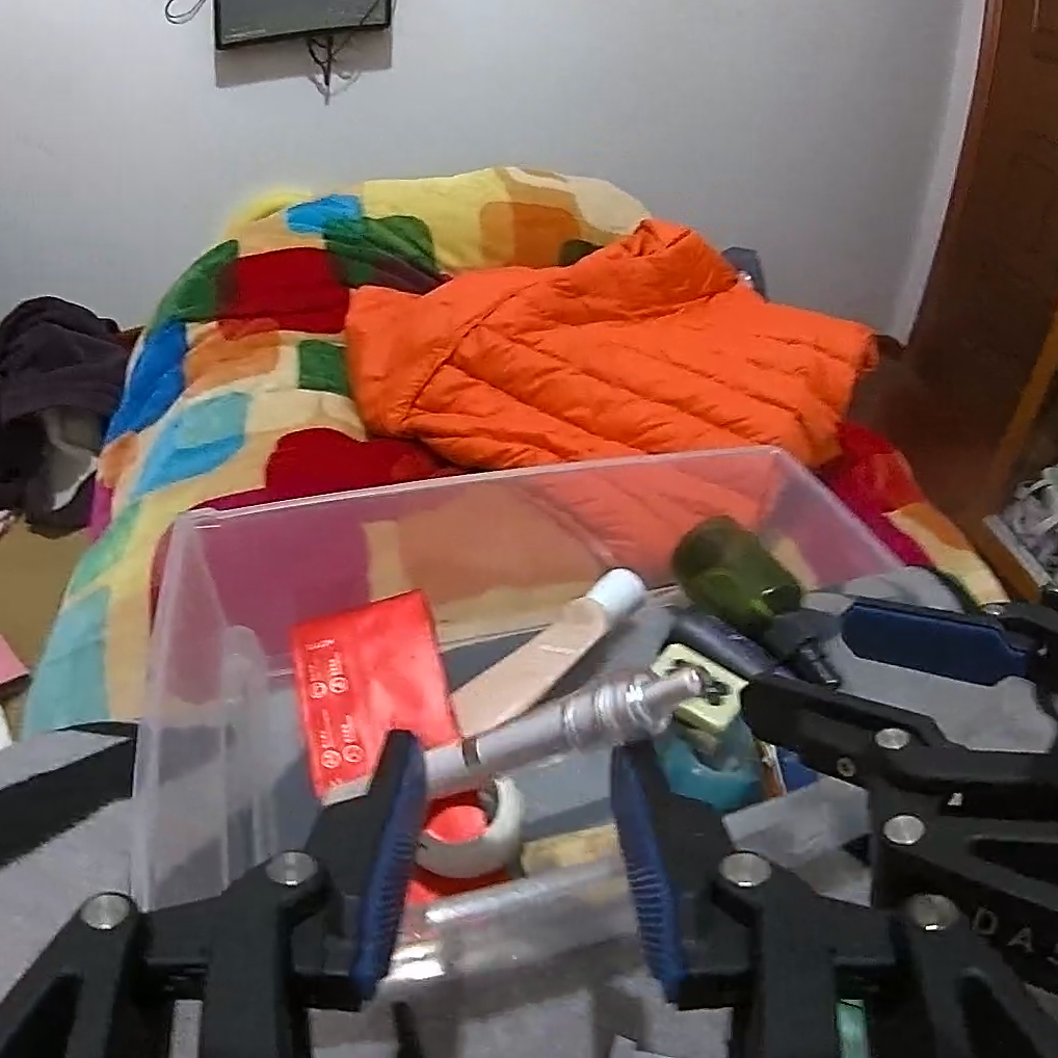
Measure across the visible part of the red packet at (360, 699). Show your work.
Actual span: about 5.5 cm
Edge pixels: (300, 713), (447, 679)
Span in pixels = sqrt((447 - 300)^2 + (713 - 679)^2) = 151 px
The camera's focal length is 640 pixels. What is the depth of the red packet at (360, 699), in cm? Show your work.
Distance from the camera = focal length * actual span / span in pixels = 640 * 5.5 / 151 = 23.3 cm
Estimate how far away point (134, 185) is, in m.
1.114
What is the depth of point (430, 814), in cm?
17.3
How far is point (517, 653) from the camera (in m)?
0.257
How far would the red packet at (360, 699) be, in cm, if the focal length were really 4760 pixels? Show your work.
Distance from the camera = focal length * actual span / span in pixels = 4760 * 5.5 / 151 = 173.4 cm
